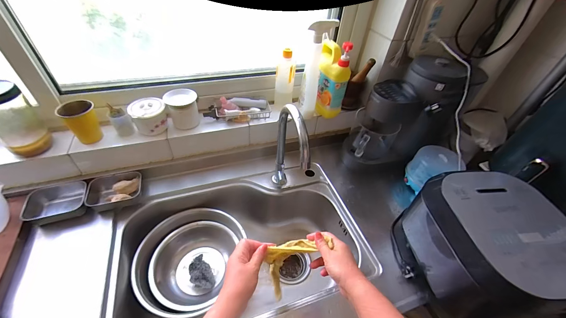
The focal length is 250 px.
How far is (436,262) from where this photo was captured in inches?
23.57

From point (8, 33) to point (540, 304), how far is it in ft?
3.873

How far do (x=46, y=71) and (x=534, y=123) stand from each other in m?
1.275

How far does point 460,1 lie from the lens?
2.496 ft

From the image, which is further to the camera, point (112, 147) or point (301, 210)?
point (301, 210)

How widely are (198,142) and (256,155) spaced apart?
17.02 inches

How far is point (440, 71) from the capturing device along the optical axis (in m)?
0.713

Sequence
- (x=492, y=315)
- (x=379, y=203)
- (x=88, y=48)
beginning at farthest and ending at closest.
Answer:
(x=379, y=203)
(x=88, y=48)
(x=492, y=315)

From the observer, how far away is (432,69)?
0.704 m

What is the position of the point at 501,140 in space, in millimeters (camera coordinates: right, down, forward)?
(678, -58, 770)

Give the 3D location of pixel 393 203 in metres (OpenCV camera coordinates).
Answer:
(0.397, 0.161, 0.895)

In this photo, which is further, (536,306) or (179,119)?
(179,119)

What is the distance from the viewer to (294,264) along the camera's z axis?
87.2cm

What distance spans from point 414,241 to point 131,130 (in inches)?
33.55

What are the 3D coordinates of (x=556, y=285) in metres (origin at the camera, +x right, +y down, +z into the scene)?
(0.631, 0.293, 0.573)

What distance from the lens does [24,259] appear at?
0.613m

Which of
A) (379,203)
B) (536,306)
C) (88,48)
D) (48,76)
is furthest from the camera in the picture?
(379,203)

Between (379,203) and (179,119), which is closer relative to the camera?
(179,119)

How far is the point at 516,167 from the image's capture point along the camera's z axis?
27.48 inches

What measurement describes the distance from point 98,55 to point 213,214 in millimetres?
612

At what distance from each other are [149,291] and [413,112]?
90.6 cm

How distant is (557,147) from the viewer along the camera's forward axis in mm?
608

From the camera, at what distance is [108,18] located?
760 millimetres
